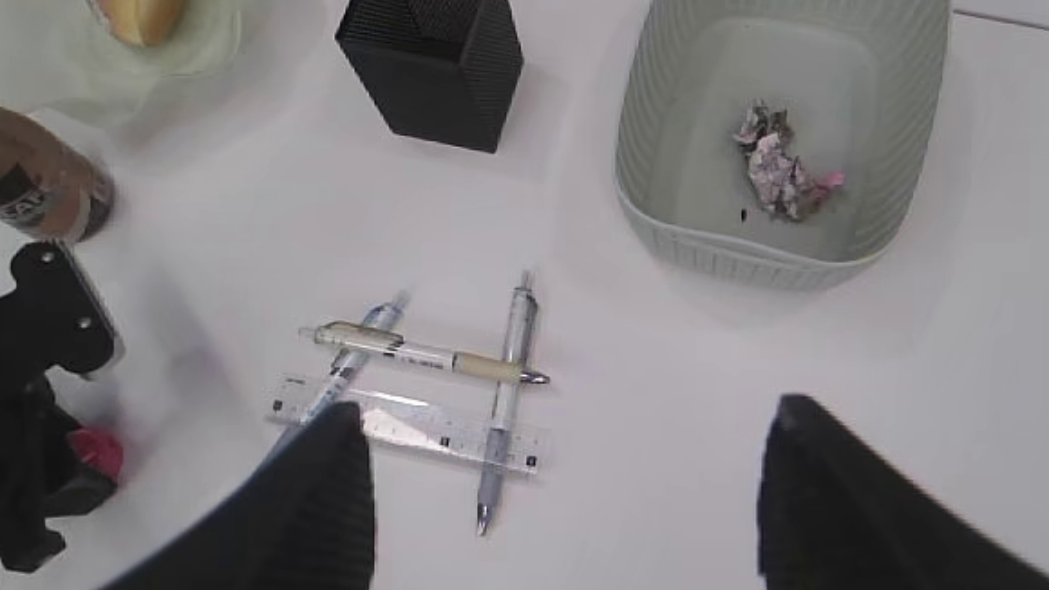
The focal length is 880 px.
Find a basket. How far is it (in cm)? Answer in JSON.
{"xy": [822, 22], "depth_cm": 57.0}
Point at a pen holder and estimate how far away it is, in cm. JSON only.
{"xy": [427, 37], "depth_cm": 57.9}
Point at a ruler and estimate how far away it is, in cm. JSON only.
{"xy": [431, 429], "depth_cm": 50.2}
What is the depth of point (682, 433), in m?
0.494
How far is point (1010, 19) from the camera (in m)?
0.568
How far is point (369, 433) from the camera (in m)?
0.507
